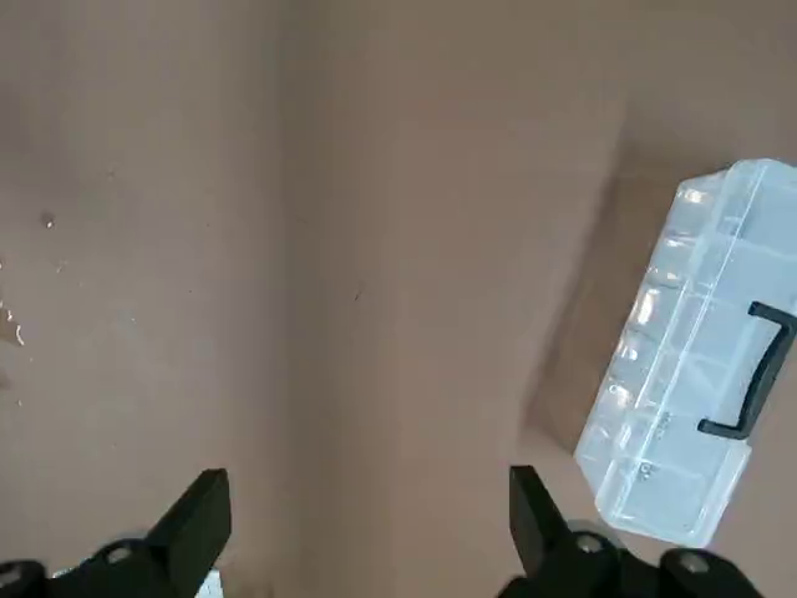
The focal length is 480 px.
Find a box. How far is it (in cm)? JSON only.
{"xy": [693, 417], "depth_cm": 46.5}
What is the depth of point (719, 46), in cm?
49.3
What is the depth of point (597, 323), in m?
0.547
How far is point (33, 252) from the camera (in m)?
0.560
